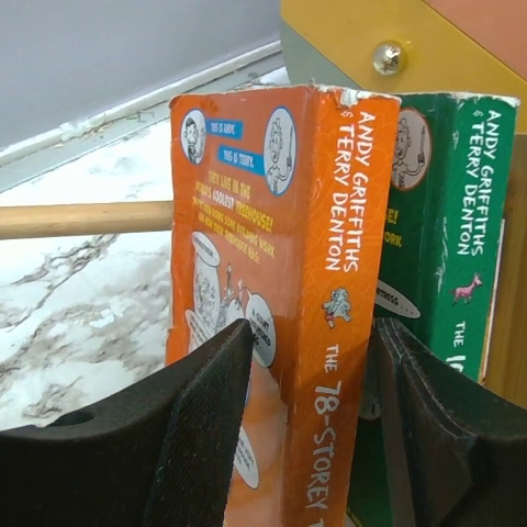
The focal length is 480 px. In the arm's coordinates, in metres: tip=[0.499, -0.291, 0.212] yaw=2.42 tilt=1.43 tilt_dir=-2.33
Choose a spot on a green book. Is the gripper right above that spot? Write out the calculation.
Green book: pixel (456, 131)
Where the gripper would land: (312, 328)
Gap right in the picture ≈ 0.024 m
Gap up in the picture ≈ 0.030 m
Picture right, in the arm's axes = (cos(yaw), sin(yaw)) = (cos(2.42), sin(2.42)) = (-0.751, 0.661)
Picture up, in the arm's axes = (-sin(yaw), cos(yaw)) = (-0.661, -0.751)
Move = gap right * picture right + gap up * picture up = 0.024 * (-0.751, 0.661) + 0.030 * (-0.661, -0.751) = (-0.038, -0.007) m
Target = tip + move = (0.499, -0.291) + (-0.038, -0.007) = (0.461, -0.298) m
Distance to move = sqrt((-0.038)^2 + (-0.007)^2) = 0.039 m
Lined up (within 0.02 m)? 0.039 >= 0.02, so no
